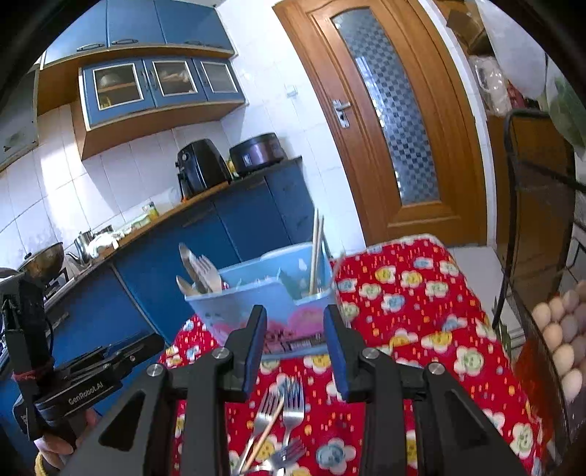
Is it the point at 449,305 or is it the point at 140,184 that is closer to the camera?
the point at 449,305

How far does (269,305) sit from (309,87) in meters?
1.384

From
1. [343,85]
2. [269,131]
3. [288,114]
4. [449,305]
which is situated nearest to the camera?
[449,305]

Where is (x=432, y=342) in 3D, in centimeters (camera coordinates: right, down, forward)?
(16.3, 10.3, 21.2)

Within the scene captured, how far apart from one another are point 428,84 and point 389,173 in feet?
2.013

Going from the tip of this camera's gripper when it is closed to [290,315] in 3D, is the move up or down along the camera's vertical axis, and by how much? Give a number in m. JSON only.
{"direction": "down", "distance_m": 0.033}

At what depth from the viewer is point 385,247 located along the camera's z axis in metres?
0.438

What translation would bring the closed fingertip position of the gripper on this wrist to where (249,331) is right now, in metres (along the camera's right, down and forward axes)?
(-0.021, -0.002, -0.034)

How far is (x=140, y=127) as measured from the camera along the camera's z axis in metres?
0.842

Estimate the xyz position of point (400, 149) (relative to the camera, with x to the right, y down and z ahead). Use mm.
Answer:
(609, -599, 1073)

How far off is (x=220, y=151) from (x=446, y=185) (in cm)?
154.7

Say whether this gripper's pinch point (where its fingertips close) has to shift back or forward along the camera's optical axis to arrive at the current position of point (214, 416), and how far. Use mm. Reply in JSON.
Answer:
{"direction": "back", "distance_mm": 80}

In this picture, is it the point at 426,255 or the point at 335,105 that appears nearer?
the point at 426,255

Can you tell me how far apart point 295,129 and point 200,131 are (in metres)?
0.683

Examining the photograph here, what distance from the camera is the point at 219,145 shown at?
4.870 ft

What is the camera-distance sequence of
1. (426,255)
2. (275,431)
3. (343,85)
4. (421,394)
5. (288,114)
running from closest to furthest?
(421,394)
(275,431)
(426,255)
(343,85)
(288,114)

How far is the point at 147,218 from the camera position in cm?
95.0

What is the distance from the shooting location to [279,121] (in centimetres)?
131.6

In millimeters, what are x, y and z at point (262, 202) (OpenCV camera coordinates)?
(-155, -262, 1100)

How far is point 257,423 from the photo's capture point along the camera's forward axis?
0.690 ft

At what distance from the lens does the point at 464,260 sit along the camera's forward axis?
1.066 metres

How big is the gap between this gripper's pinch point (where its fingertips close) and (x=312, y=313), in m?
0.126

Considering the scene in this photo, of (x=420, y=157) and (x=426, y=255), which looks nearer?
(x=426, y=255)

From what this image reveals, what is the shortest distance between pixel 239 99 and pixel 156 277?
1.303m

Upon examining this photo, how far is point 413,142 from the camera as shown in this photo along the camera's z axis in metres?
1.019

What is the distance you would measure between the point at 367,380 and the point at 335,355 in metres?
0.022

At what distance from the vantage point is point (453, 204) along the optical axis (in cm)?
106.8
